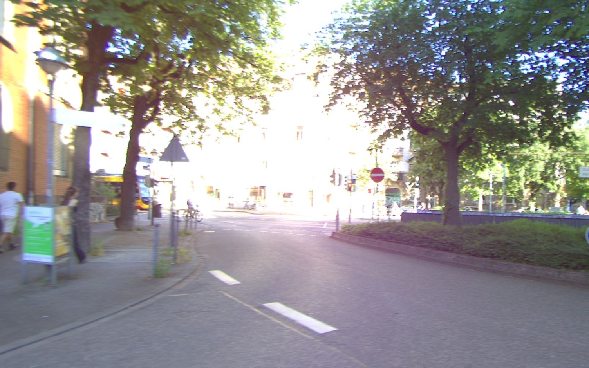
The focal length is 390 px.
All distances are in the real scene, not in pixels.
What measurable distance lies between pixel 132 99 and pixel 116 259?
9180 mm

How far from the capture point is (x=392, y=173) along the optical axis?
48.6 meters

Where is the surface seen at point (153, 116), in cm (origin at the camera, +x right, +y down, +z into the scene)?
(-608, -277, 1745)

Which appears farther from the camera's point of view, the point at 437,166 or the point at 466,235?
the point at 437,166

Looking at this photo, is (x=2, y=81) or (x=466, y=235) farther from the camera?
(x=2, y=81)

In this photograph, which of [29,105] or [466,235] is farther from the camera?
[29,105]

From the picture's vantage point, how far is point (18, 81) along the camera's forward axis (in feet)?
47.3

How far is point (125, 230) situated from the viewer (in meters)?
15.2

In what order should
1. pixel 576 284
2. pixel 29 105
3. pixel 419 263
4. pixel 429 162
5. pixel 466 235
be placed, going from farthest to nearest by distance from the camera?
pixel 429 162 → pixel 29 105 → pixel 466 235 → pixel 419 263 → pixel 576 284

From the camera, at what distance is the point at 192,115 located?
22.3m

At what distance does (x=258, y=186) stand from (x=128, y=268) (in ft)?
164

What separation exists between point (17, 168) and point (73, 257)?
8075 millimetres

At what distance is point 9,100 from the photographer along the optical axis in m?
13.8

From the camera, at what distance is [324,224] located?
78.9 ft

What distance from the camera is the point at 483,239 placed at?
9.83m

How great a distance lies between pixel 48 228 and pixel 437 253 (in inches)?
352

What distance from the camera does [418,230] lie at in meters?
11.8

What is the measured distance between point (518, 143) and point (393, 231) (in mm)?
7090

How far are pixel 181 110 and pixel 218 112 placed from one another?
2.08m

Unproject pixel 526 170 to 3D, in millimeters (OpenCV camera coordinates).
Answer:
(24641, -1367, 39110)

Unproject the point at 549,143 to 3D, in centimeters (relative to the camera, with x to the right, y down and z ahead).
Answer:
(839, -128, 1208)

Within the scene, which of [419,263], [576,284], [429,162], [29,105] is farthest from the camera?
[429,162]

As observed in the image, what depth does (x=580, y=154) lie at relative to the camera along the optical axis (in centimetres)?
3795
